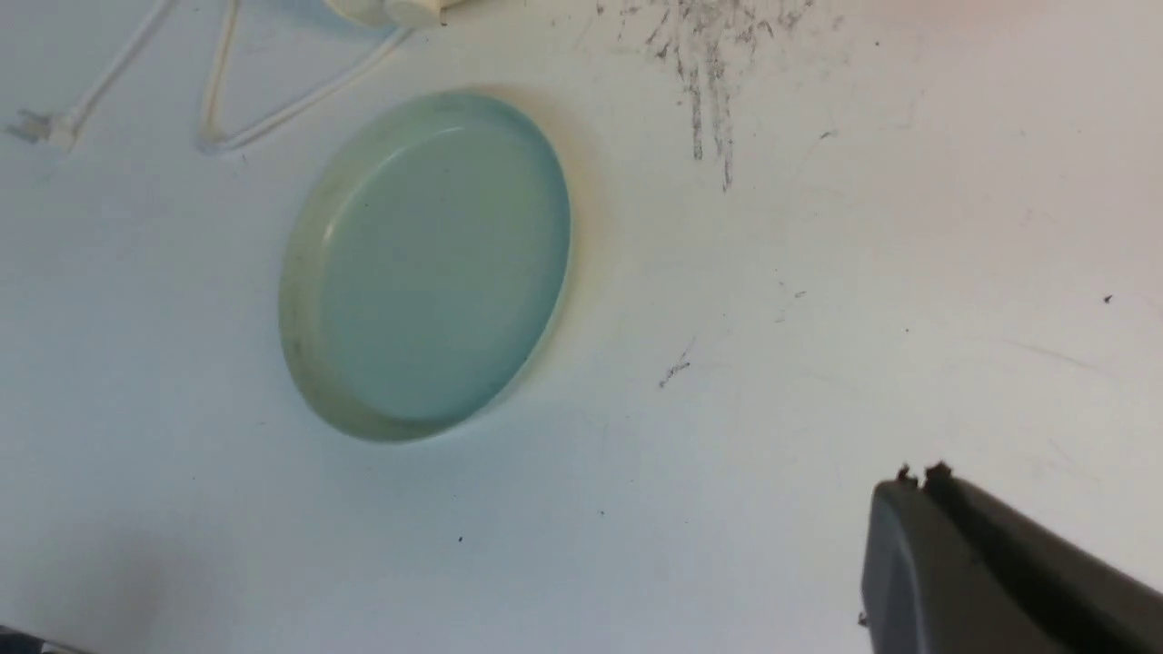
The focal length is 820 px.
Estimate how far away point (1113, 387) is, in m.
0.284
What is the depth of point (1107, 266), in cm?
29.4
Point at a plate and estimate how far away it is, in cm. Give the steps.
Pixel: (425, 262)
Edge pixels: (346, 432), (503, 101)
Size in the image = √((503 − 346)² + (432 − 101)²) = 366 px
True size ≈ 19.2 cm
Depth = focal length × true size ÷ size in the image = 820 × 19.2 ÷ 366 = 43.0 cm
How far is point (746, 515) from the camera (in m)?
0.335
